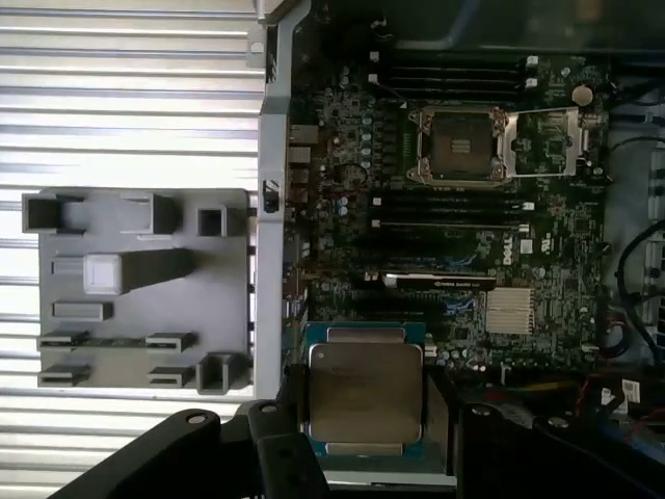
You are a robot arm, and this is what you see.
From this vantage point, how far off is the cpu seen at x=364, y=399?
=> Close to 156 mm.
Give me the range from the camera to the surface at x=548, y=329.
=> Somewhere near 402 mm.
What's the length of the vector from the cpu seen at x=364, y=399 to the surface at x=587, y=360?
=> Straight line: 346 mm.
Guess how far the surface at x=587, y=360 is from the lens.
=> Depth: 401 mm.
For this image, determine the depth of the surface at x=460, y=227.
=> The camera is 398 mm from the surface at x=460, y=227.
